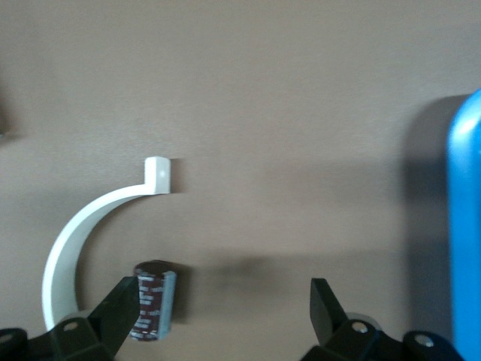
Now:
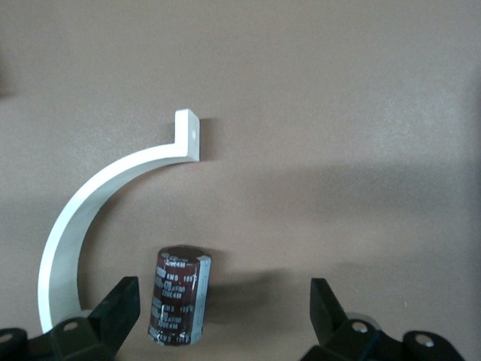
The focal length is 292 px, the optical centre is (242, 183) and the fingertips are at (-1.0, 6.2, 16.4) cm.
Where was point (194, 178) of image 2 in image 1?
[165, 206]
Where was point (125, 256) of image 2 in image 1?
[112, 267]
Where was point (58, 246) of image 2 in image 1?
[58, 258]
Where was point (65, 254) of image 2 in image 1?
[64, 264]
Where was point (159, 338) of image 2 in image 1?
[134, 335]
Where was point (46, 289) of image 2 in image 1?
[49, 292]
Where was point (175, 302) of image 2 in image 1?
[146, 307]
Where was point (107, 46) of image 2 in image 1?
[97, 98]
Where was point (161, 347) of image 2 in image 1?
[136, 342]
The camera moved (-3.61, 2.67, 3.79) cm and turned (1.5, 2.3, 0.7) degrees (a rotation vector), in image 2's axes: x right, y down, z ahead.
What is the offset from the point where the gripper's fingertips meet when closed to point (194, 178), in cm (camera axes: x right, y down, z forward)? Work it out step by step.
Match in image 1: (165, 206)
Lens distortion: small
Without the rotation = (165, 206) rotated by (-1.5, -2.3, -0.7) degrees = (152, 215)
Shift in x = 152 - 194 = -42 px
Pixels from centre = 152 - 242 = -90 px
Depth = (focal length * move right - pixels from centre * move ahead) / shift = (292 * (-3.61) - (-90) * 3.79) / (-42) = (-1054.12 - (-341.1)) / (-42) = -713.02 / (-42) = 17.0 cm
Right of the camera = (x - centre x) * depth / focal length = (194 - 242) * 17.0 / 292 = -2.8 cm
Down from the camera = (y - centre y) * depth / focal length = (178 - 183) * 17.0 / 292 = -0.3 cm
From the fingertips = (right, down, depth) - fingertips = (-2.8, -0.3, 17.0) - (-1.0, 6.2, 16.4) = (-1.8, -6.5, 0.6) cm
Would the fingertips close on that exact spot? no
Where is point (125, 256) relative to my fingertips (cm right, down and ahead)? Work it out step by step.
Match in image 1: (112, 267)
Lens distortion: small
Without the rotation = (112, 267) rotated by (-1.5, -2.3, -0.7) degrees = (98, 279)
Shift in x = 98 - 125 = -27 px
Pixels from centre = 98 - 242 = -144 px
Depth = (focal length * move right - pixels from centre * move ahead) / shift = (292 * (-3.61) - (-144) * 3.79) / (-27) = (-1054.12 - (-545.76)) / (-27) = -508.36 / (-27) = 18.8 cm
Right of the camera = (x - centre x) * depth / focal length = (125 - 242) * 18.8 / 292 = -7.5 cm
Down from the camera = (y - centre y) * depth / focal length = (256 - 183) * 18.8 / 292 = 4.7 cm
From the fingertips = (right, down, depth) - fingertips = (-7.5, 4.7, 18.8) - (-1.0, 6.2, 16.4) = (-6.5, -1.5, 2.4) cm
Would the fingertips close on that exact spot? no
